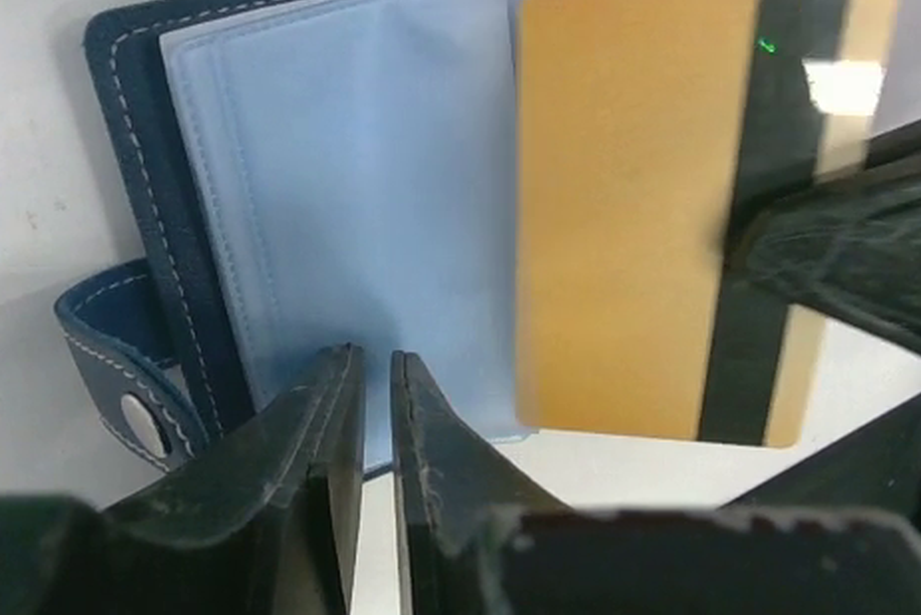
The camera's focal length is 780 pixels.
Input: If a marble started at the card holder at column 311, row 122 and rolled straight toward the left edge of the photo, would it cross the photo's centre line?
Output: No
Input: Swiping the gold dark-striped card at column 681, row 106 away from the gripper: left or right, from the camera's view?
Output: Right
